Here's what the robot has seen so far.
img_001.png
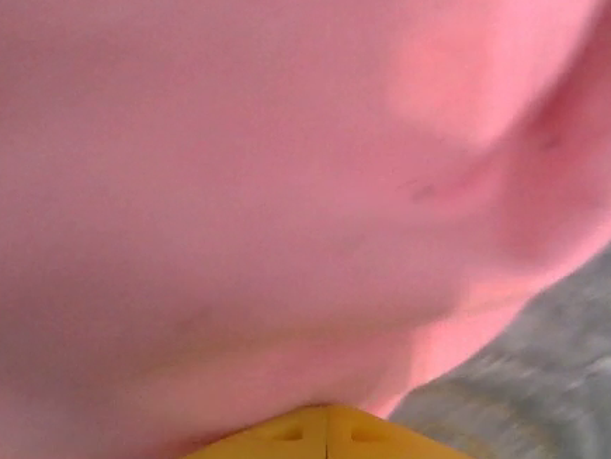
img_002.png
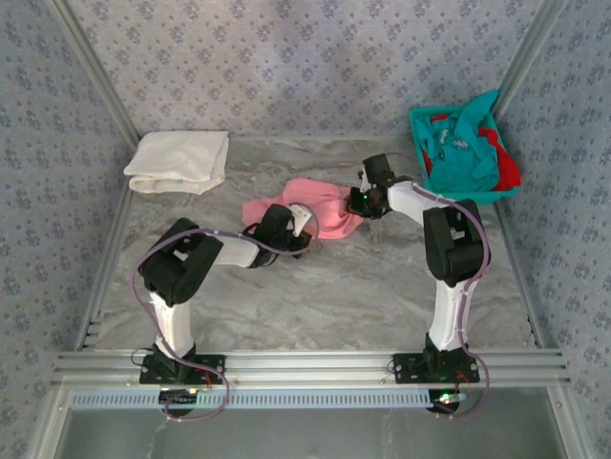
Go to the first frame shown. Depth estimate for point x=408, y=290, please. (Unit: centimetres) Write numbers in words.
ten centimetres
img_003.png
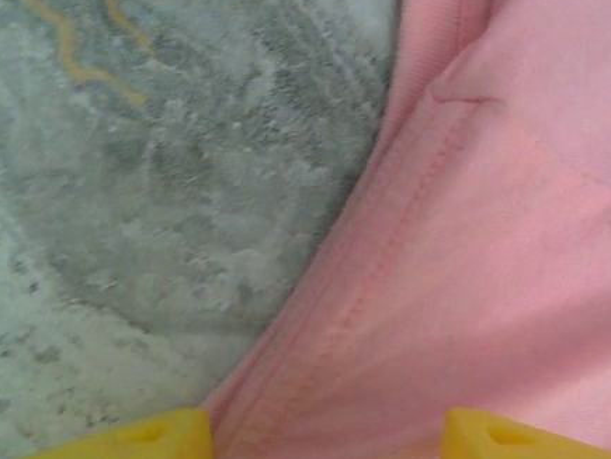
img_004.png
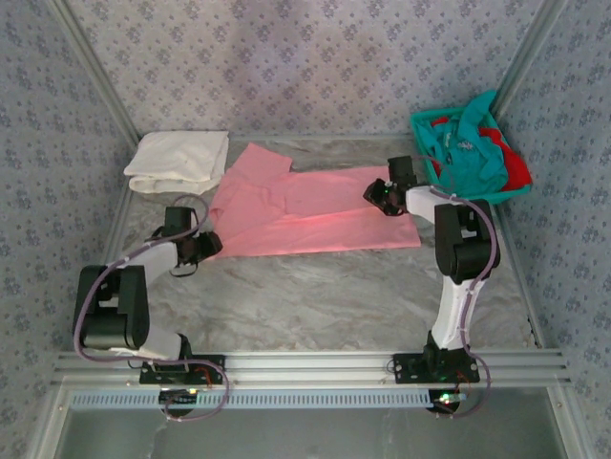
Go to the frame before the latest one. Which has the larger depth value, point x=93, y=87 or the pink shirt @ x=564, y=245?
the pink shirt @ x=564, y=245
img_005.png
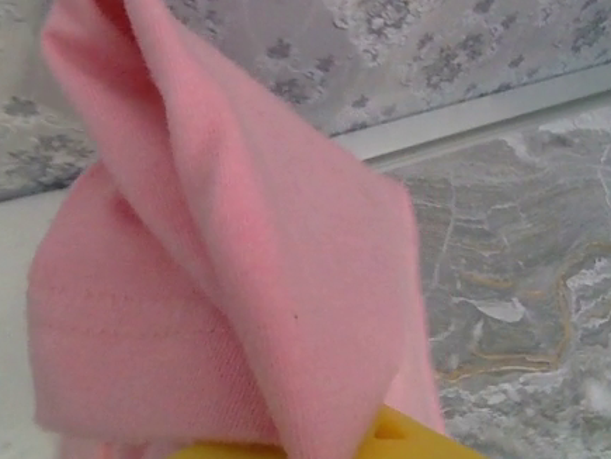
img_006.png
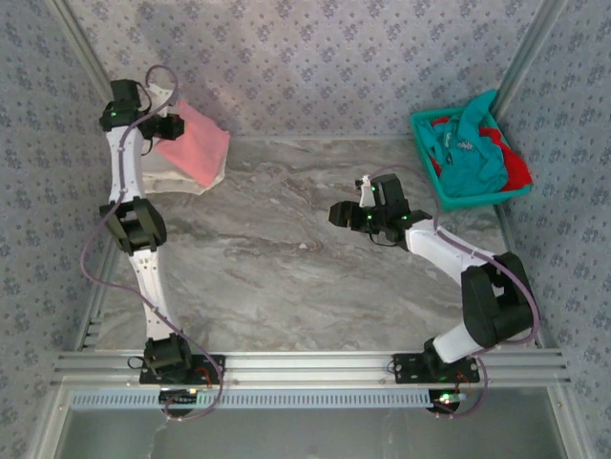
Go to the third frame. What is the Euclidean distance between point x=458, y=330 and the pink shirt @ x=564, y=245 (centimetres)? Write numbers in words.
three centimetres
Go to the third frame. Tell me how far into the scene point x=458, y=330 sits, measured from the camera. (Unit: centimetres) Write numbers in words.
eleven centimetres
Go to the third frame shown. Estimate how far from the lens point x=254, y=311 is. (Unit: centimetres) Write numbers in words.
ten centimetres
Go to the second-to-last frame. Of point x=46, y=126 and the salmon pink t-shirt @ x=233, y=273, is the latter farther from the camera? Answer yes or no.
no
